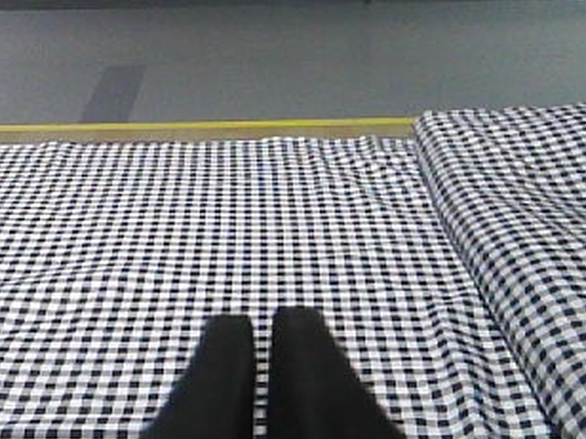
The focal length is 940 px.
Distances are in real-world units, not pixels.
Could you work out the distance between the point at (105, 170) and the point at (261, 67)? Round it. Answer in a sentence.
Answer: The distance of the point at (105, 170) from the point at (261, 67) is about 8 feet.
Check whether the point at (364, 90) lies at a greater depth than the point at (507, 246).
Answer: yes
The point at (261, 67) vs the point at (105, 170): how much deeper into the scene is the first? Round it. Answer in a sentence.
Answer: The camera's distance to the point at (261, 67) is greater than its distance to the point at (105, 170) by 7 feet.
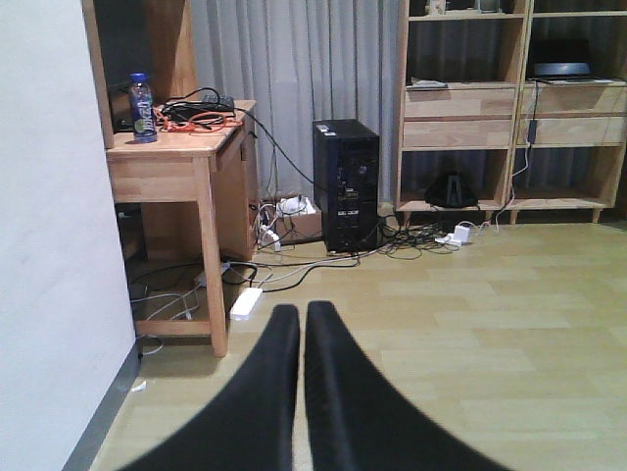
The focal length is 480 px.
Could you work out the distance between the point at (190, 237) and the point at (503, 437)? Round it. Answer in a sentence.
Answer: The distance of the point at (190, 237) from the point at (503, 437) is about 5 feet.
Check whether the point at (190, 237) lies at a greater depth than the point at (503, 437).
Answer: yes
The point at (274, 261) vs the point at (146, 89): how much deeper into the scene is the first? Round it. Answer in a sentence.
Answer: The camera's distance to the point at (274, 261) is greater than its distance to the point at (146, 89) by 3 feet.
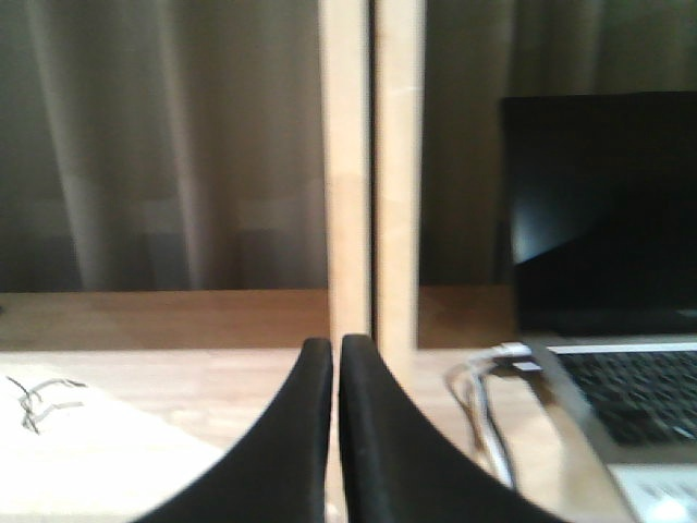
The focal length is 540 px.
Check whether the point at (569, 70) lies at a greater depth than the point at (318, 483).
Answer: yes
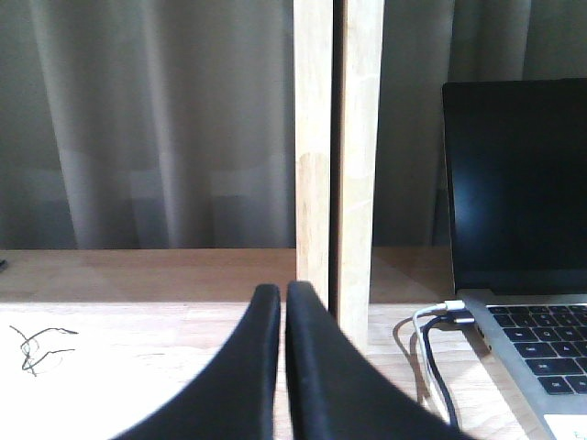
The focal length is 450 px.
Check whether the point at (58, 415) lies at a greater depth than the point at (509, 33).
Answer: no
